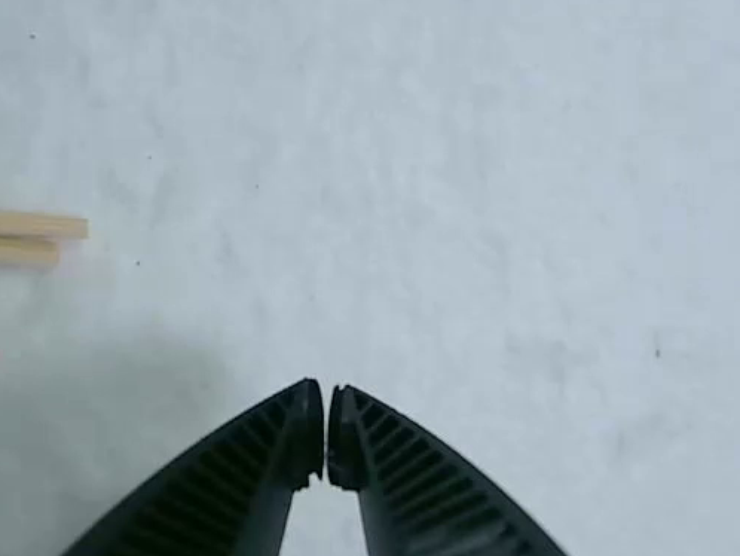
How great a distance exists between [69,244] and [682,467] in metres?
0.171

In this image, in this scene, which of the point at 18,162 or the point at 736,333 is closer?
the point at 18,162

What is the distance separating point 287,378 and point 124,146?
6.6 cm

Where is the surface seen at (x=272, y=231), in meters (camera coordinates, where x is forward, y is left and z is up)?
(0.165, 0.024, 0.011)

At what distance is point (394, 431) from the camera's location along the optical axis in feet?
0.382

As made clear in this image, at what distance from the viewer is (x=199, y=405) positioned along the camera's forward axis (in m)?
0.149

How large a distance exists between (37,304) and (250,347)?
0.151 feet

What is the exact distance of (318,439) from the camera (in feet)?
0.423

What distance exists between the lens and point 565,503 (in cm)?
17.4

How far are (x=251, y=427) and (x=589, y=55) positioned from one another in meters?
0.163

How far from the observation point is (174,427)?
0.479 ft

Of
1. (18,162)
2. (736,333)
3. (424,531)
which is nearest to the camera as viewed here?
(424,531)

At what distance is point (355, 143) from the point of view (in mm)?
179

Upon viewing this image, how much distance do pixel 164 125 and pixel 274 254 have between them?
0.132 feet

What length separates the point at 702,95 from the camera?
0.226m

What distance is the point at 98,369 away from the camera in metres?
0.144

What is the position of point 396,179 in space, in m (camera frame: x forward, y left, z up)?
(0.180, -0.007, 0.026)

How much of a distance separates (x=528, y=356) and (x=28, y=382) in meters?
0.121

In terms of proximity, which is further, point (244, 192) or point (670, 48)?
point (670, 48)

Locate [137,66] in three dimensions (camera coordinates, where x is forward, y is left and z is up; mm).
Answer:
(164, 56, 51)

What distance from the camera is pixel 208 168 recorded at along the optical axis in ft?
0.535

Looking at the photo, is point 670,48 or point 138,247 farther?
point 670,48

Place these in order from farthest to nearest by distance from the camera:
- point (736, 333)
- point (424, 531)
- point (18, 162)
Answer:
point (736, 333)
point (18, 162)
point (424, 531)
